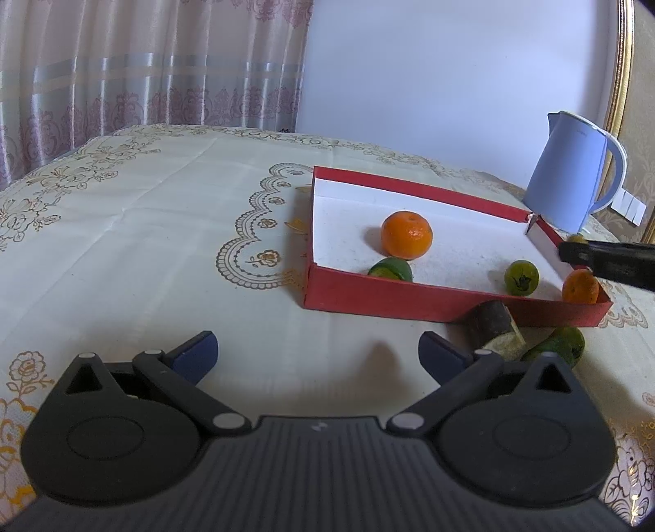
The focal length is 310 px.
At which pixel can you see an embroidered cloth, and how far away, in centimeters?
(143,245), 21.4 centimeters

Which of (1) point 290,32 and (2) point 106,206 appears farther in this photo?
(1) point 290,32

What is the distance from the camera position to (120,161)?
1.181 ft

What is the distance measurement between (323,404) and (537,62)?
1.252m

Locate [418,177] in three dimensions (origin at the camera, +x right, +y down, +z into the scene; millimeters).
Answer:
(167, -139, 486)

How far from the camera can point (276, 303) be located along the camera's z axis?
191 millimetres

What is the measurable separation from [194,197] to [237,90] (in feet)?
2.813

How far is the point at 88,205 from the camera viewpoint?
0.249 m

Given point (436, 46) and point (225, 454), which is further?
point (436, 46)

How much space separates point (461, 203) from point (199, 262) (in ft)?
0.984

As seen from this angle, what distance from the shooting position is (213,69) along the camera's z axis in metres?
0.773

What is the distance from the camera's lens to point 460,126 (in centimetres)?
99.5

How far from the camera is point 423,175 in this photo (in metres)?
0.504

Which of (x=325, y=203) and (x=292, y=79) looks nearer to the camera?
(x=325, y=203)

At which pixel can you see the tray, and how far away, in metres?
(368, 293), 0.179 metres

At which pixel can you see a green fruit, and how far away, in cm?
[563, 343], 15.3 cm

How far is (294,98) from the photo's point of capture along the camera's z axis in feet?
3.921

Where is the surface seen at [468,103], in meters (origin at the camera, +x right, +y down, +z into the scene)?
(0.557, -0.584, 0.934)

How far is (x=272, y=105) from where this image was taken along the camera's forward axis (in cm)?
115.8

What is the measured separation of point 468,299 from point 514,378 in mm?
107
